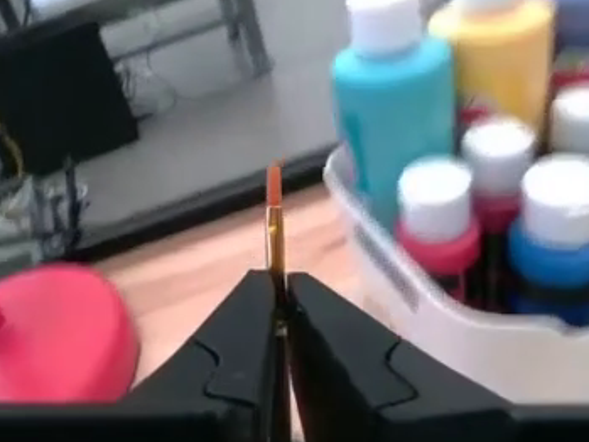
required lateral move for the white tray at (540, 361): right
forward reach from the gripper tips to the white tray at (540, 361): 6.8 cm
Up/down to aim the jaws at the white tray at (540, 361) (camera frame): down
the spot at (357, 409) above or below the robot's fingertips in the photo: below
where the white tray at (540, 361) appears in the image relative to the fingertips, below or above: below
